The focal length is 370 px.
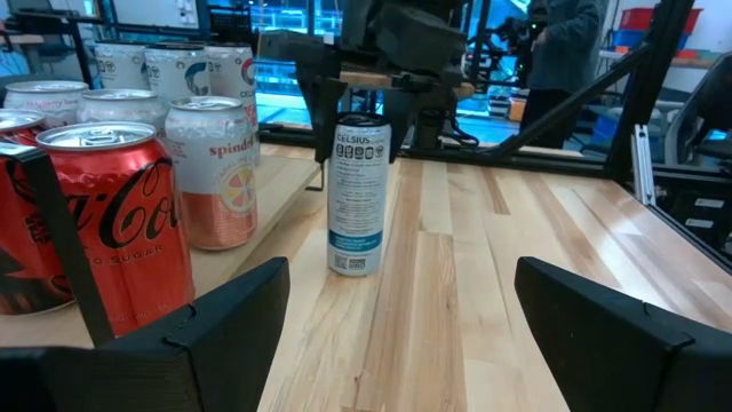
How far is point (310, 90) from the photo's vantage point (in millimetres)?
306

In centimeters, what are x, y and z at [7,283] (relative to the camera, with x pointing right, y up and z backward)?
(-21.7, -4.4, -22.0)

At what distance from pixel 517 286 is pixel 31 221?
0.261 meters

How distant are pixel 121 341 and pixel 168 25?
14.771 feet

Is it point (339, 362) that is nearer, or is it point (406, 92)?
point (339, 362)

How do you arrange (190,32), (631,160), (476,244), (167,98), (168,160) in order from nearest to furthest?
(168,160)
(167,98)
(476,244)
(631,160)
(190,32)

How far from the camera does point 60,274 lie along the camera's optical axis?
0.231 m

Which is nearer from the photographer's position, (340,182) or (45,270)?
(45,270)

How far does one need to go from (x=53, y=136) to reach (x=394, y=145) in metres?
0.256

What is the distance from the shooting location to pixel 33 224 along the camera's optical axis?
0.699 feet

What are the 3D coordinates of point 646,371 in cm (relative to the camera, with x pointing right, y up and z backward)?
(4.8, -2.8, -6.3)

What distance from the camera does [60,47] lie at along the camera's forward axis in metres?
3.428

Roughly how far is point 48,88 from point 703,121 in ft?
10.351

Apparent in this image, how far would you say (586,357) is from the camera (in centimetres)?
7.8

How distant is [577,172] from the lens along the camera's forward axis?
2.450ft

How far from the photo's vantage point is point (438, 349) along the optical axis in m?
0.299

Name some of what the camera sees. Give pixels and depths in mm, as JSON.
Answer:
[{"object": "orange-and-white can", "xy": [217, 172], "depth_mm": 289}]

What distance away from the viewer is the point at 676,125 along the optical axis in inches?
94.81
